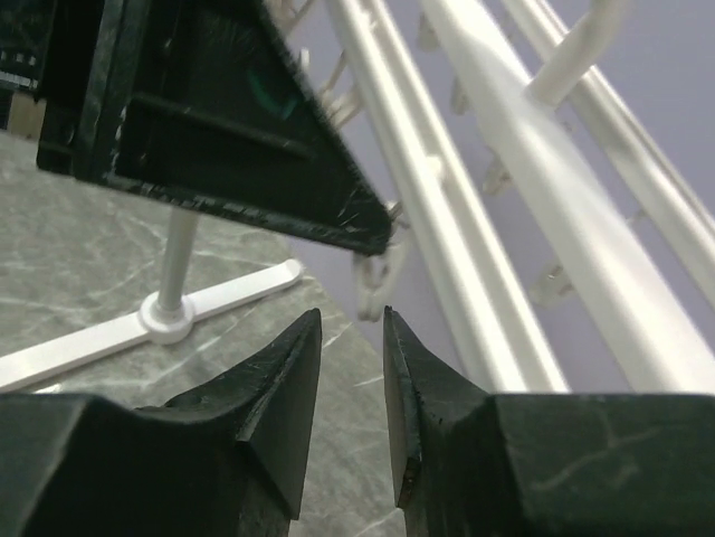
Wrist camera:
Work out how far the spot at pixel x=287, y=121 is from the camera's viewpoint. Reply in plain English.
The distance between the lens and the spot at pixel x=287, y=121 is 5.2 inches.
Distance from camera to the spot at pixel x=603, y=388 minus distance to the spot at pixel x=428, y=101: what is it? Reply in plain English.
Subtracting the depth of the spot at pixel x=428, y=101 from that of the spot at pixel x=603, y=388 gives 11.0 inches.
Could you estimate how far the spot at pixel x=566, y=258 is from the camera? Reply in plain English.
In camera coordinates, the spot at pixel x=566, y=258 has a depth of 5.4 inches.
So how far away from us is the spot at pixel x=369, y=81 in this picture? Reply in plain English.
The distance between the lens and the spot at pixel x=369, y=81 is 5.6 inches.
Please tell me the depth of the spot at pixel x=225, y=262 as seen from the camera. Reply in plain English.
The depth of the spot at pixel x=225, y=262 is 23.4 inches.
